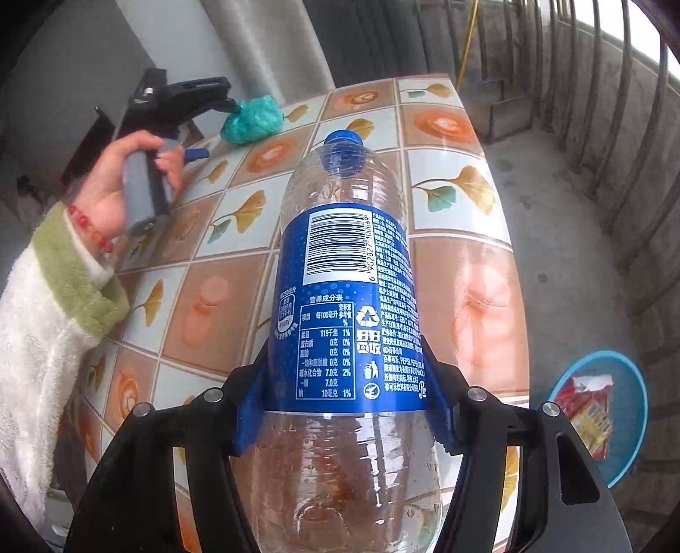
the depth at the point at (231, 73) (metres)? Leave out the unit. 0.605
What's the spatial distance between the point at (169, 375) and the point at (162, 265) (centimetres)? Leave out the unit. 13.6
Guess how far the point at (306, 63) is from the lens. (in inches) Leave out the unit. 22.7
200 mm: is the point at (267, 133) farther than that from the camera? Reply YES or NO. YES.
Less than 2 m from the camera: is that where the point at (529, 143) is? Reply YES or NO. YES.
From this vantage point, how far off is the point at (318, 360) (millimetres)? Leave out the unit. 81
